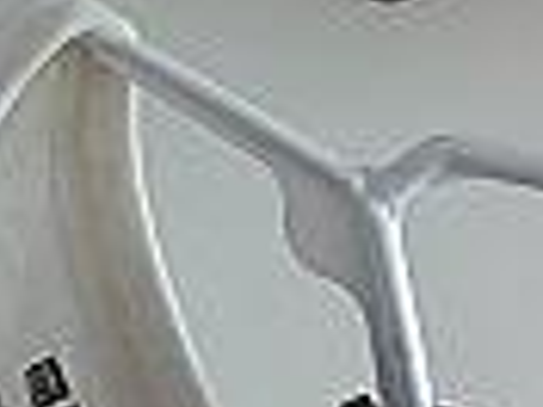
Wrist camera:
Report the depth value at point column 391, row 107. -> 30.1 cm
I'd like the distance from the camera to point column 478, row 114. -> 29.7 cm
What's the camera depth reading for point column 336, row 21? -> 30.3 cm
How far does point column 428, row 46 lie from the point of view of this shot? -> 29.9 cm
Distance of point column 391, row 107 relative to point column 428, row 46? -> 4.0 cm
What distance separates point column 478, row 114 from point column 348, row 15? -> 8.9 cm
